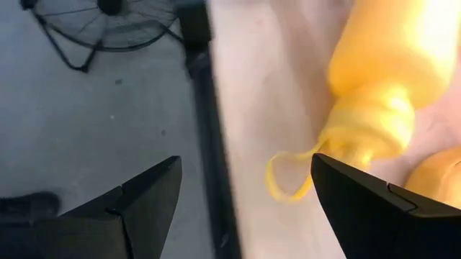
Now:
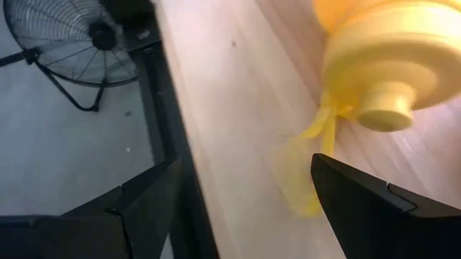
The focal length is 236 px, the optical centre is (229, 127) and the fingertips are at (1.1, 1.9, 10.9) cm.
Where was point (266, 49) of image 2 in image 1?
[289, 90]
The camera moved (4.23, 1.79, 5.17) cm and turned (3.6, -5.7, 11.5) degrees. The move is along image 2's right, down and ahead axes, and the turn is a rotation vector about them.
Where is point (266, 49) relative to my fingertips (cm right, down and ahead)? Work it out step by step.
Match in image 1: (289, 90)
Lens distortion: small
Without the rotation = (289, 90) rotated by (-3.6, 5.7, -11.5) degrees = (306, 90)
Shift in y = 90 - 49 = 41 px
Pixels from centre = 90 - 127 = -37 px
Depth = (focal length · move down - pixels from centre · move ahead) / shift = (236 · 1.79 - (-37) · 5.17) / 41 = (422.44 - (-191.29)) / 41 = 613.73 / 41 = 15.0 cm
Right of the camera = (x - centre x) · depth / focal length = (266 - 229) · 15.0 / 236 = 2.4 cm
Down from the camera = (y - centre y) · depth / focal length = (49 - 127) · 15.0 / 236 = -5.0 cm
From the fingertips = (right, down, depth) - fingertips = (2.4, -5.0, 15.0) - (1.1, 1.9, 10.9) = (1.3, -6.9, 4.1) cm
Is that point where the fingertips would close? no
